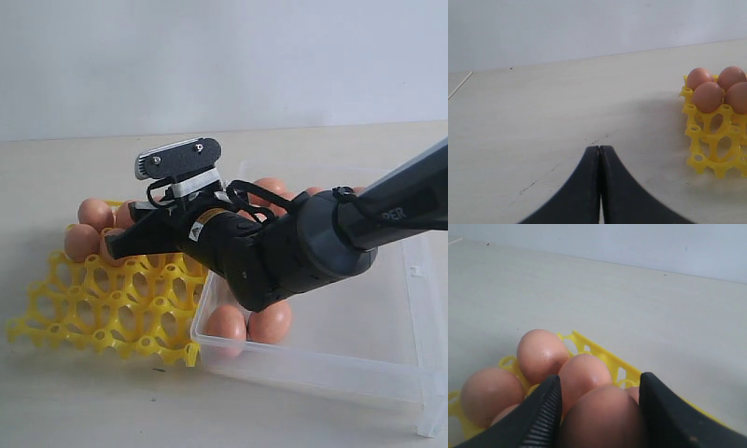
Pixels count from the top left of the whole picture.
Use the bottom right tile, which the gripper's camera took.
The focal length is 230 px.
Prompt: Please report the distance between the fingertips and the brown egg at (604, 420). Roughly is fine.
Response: 3 centimetres

